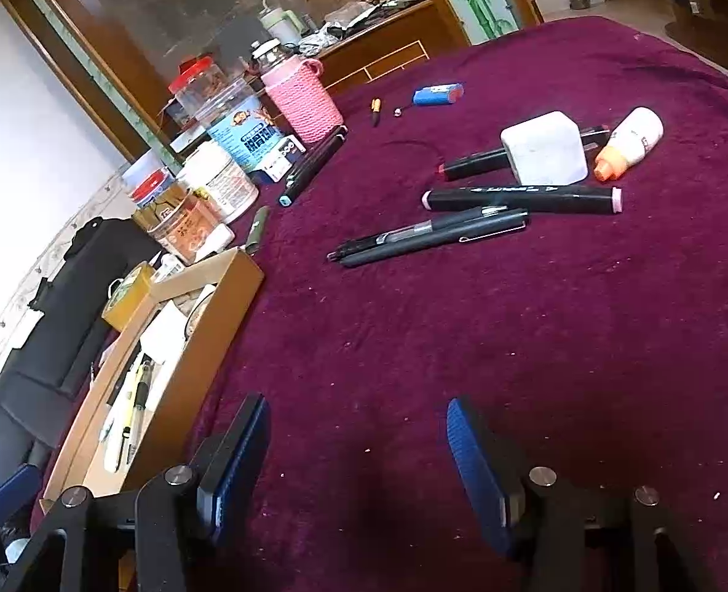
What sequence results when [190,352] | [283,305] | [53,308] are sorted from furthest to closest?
[53,308] > [283,305] > [190,352]

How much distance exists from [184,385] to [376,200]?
230 millimetres

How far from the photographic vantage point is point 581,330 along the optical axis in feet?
0.515

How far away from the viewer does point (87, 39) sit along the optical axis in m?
0.997

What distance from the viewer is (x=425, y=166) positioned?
340 millimetres

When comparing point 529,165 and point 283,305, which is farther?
point 283,305

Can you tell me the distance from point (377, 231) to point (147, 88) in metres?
1.629

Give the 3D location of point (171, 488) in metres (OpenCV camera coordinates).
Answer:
(-0.042, 0.043, 0.068)

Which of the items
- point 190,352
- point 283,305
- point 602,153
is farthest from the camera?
point 283,305

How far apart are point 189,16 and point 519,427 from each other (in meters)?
1.722

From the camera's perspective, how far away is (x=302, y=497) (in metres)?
0.175

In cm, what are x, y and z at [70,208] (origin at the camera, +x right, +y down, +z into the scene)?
(-137.9, -42.0, 135.0)

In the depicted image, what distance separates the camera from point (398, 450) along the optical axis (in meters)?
0.168

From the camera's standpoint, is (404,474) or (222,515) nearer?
(222,515)

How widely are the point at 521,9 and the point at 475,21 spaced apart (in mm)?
182

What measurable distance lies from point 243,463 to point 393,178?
31.9 cm

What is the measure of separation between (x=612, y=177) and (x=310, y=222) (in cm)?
28.3

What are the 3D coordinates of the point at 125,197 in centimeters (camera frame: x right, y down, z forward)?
(-123.8, -52.0, 164.0)

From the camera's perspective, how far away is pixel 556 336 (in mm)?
163

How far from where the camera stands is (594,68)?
1.035 ft

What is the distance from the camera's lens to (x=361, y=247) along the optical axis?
286mm

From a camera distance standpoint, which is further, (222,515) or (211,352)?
(211,352)

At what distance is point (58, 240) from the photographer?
1276 mm
